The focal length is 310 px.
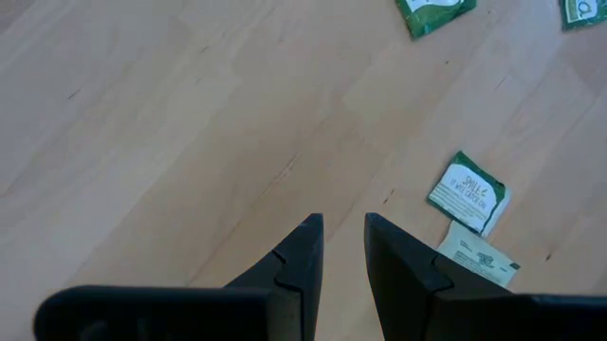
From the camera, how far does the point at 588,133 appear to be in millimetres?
221

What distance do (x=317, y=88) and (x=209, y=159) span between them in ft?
0.23

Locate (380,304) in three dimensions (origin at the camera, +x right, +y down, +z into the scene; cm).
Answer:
(2.1, 3.7, 8.6)

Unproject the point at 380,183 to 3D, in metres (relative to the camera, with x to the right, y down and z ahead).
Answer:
(0.045, 0.006, 0.185)

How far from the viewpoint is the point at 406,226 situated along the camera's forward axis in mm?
190

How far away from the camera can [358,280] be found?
0.605 ft

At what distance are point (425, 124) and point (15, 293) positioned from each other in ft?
0.77

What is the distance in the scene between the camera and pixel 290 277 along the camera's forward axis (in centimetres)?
6.2

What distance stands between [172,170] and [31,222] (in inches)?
2.66

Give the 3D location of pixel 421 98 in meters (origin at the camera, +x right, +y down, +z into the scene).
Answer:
(0.071, -0.047, 0.190)

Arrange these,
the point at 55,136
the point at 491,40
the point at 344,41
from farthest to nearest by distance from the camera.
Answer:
the point at 491,40
the point at 344,41
the point at 55,136

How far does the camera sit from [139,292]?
0.04m

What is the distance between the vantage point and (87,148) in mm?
149

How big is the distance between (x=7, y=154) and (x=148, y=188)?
63 millimetres

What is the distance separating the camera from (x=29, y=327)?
146 mm

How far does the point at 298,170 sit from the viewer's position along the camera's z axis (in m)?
0.17

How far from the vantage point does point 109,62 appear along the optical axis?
150mm

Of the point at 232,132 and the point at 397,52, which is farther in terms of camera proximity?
the point at 397,52

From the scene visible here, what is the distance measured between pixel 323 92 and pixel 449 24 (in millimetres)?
95

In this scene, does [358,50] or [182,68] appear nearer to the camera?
[182,68]

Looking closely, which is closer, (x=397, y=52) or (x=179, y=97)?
(x=179, y=97)

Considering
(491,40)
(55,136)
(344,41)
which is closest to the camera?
(55,136)

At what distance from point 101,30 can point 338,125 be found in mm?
129
